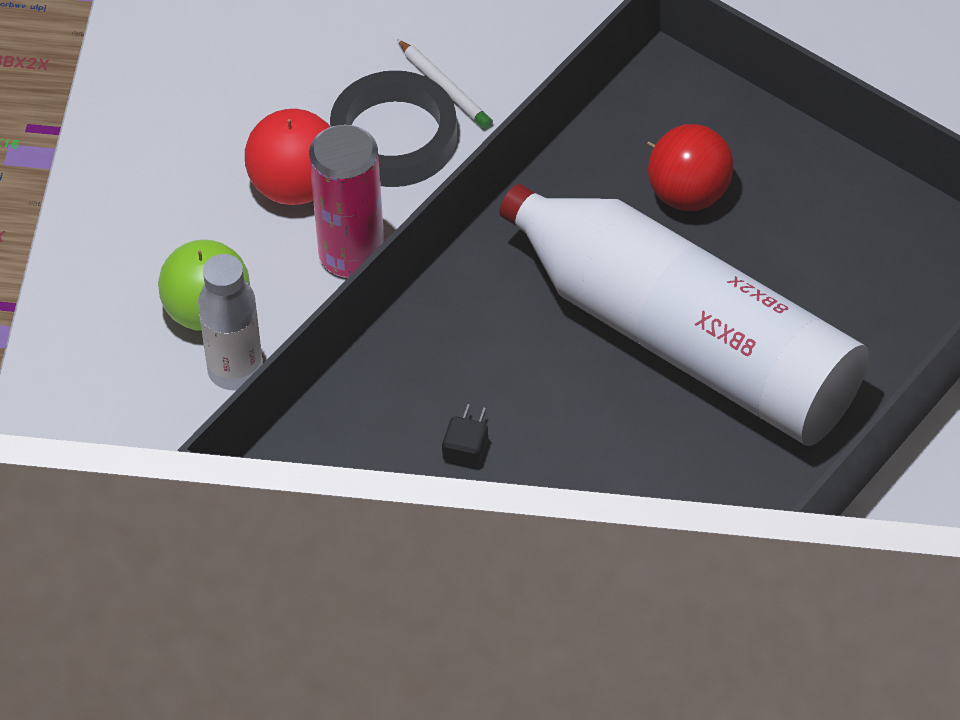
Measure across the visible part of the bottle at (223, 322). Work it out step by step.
Actual span ≈ 4.3 cm
Opposite edges: (201, 325), (257, 318)
Span in pixels = √((257 - 201)² + (325 - 318)²) = 56 px
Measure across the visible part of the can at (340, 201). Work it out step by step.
Actual span ≈ 5.1 cm
Opposite edges: (314, 204), (380, 198)
Span in pixels = √((380 - 314)² + (204 - 198)²) = 66 px
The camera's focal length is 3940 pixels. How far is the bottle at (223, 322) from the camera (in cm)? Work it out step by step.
Depth = focal length · actual span / span in pixels = 3940 · 4.3 / 56 = 302.5 cm
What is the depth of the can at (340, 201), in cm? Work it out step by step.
Depth = focal length · actual span / span in pixels = 3940 · 5.1 / 66 = 304.5 cm
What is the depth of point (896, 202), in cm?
314.8
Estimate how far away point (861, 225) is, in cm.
313.5
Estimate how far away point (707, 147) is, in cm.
310.0
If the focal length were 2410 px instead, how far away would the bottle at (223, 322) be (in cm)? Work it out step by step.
Depth = focal length · actual span / span in pixels = 2410 · 4.3 / 56 = 185.1 cm
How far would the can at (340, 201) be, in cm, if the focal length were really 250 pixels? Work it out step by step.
Depth = focal length · actual span / span in pixels = 250 · 5.1 / 66 = 19.3 cm
